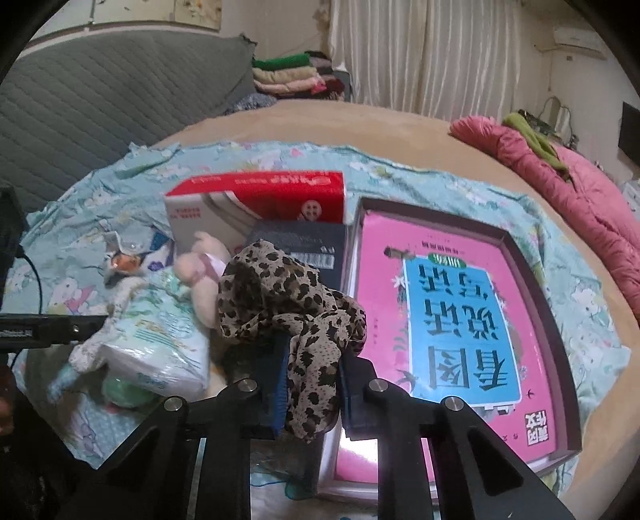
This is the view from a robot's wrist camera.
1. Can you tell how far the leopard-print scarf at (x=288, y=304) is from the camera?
~11.4 cm
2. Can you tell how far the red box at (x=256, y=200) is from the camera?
~19.7 cm
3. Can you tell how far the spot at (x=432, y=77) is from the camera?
~177.6 cm
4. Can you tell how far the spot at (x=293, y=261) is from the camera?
~12.2 cm
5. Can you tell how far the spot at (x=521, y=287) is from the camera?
~22.4 cm
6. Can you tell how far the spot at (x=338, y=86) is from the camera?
~182.2 cm
